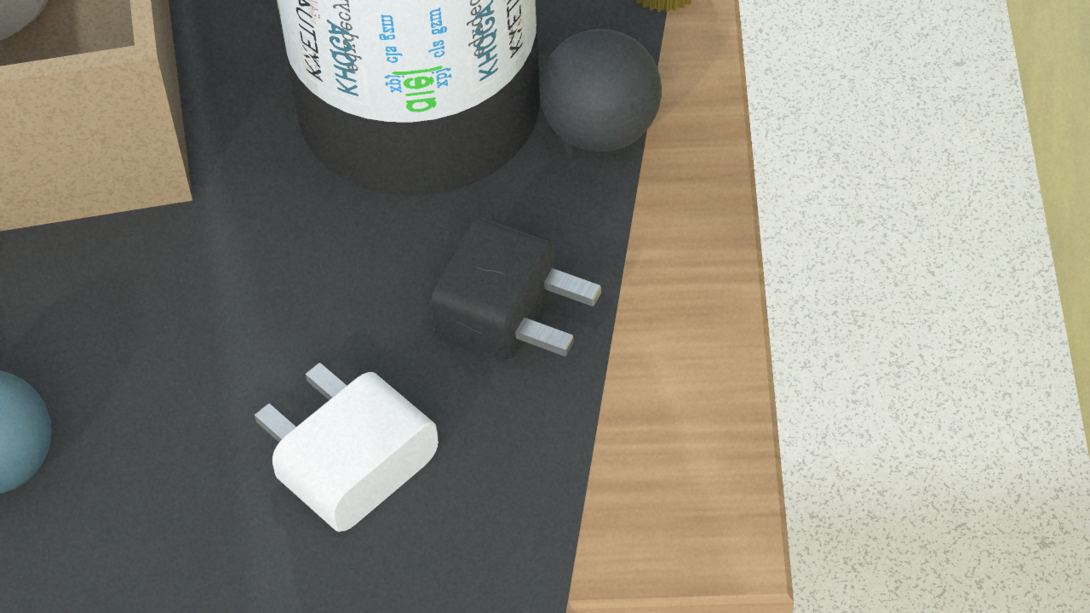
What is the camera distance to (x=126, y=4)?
877 millimetres

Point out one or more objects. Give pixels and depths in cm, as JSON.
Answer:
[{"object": "charger", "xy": [350, 446], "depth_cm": 73.6}]

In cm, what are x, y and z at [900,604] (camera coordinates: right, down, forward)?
(22.6, 18.9, 149.4)

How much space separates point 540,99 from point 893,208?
897 mm

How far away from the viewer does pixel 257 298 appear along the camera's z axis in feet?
2.621

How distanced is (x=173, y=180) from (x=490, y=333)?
0.131 m

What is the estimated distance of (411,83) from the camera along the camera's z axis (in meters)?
0.774

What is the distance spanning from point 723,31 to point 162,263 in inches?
8.76

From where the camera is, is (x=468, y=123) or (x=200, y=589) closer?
(x=200, y=589)

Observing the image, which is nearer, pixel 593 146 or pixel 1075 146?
pixel 593 146

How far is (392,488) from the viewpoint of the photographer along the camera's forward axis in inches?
29.51

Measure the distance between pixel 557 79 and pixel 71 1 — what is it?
0.199 meters

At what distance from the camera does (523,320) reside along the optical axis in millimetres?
772

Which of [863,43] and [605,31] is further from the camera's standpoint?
[863,43]

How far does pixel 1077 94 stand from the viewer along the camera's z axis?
61.05 inches

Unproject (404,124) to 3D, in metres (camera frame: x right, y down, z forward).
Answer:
(-0.047, -0.061, 0.792)

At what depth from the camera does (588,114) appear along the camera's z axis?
80.2 cm

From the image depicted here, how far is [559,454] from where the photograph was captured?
0.759m
